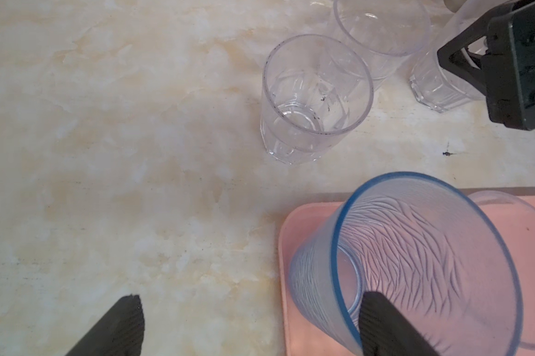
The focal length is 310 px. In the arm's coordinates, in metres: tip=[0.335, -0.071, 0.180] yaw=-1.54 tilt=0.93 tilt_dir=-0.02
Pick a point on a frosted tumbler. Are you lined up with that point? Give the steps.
Frosted tumbler: at (409, 243)
Going straight down, the gripper lands at: (231, 307)
Error right in the picture ≈ 0.109 m
Error up in the picture ≈ 0.035 m
Picture right, in the arm's axes = (cos(yaw), sin(yaw)) = (cos(-1.54), sin(-1.54)) = (0.031, -1.000)
Picture up, in the arm's axes = (-sin(yaw), cos(yaw)) = (1.000, 0.031)
Move = error right × picture right + error up × picture up = 0.109 × (0.031, -1.000) + 0.035 × (1.000, 0.031) = (0.038, -0.108) m
Target = tip + move = (0.335, -0.071) + (0.038, -0.108) = (0.373, -0.179) m
Distance to move = √(0.038² + (-0.108)²) = 0.114 m
Lined up (within 0.02 m)? 0.114 ≥ 0.02, so no
